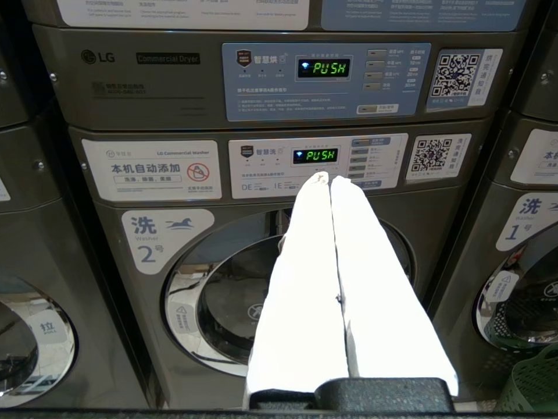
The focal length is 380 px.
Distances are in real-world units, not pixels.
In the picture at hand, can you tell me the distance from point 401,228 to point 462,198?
0.17 meters

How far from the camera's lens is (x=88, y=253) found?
0.72 m

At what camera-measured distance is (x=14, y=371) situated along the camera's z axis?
2.809ft

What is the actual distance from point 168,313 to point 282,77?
0.53 m

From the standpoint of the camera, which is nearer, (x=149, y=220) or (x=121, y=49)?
(x=121, y=49)

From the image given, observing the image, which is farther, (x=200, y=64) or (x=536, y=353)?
(x=536, y=353)

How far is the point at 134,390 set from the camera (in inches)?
40.02

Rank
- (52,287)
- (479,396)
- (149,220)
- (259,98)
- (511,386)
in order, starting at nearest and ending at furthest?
(259,98), (149,220), (52,287), (511,386), (479,396)

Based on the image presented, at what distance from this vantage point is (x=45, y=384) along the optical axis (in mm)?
881

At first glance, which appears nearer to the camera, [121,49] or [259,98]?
[121,49]

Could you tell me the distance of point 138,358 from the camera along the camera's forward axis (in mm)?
984

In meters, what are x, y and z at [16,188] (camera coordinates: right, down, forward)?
(-0.391, -0.032, 0.583)

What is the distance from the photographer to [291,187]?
61.7 centimetres

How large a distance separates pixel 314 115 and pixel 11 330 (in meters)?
0.73

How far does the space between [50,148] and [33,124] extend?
0.142 feet

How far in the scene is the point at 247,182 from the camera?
23.69 inches

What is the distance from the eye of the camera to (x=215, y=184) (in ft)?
1.97

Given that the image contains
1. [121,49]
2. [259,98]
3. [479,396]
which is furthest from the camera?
[479,396]

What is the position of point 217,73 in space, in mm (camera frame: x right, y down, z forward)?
(-79, -173, 492)

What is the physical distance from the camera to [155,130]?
0.54 m

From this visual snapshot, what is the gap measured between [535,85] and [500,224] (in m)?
0.27

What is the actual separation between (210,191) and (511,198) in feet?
1.79

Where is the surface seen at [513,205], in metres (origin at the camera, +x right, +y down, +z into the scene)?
(0.442, -0.008, 0.701)
